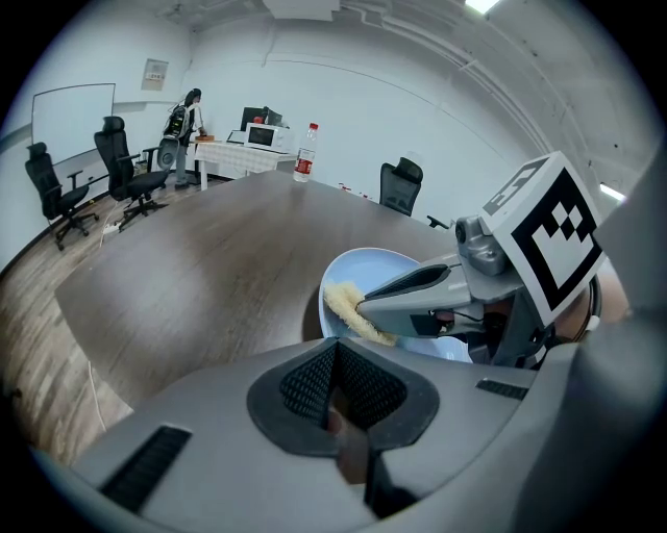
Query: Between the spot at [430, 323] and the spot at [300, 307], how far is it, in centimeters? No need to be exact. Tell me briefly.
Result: The straight-line distance between the spot at [300, 307] and the spot at [430, 323] is 13 cm.
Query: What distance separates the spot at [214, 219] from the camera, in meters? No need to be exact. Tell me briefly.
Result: The spot at [214, 219] sits 0.24 m from the camera.
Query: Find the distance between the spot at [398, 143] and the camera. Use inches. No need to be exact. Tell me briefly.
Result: The distance between the lens and the spot at [398, 143] is 82 in.
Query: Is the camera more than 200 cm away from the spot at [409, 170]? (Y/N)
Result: N.
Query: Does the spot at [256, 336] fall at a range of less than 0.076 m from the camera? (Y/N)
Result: N.
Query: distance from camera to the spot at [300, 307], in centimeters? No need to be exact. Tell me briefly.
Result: The distance from the camera to the spot at [300, 307] is 17 cm.
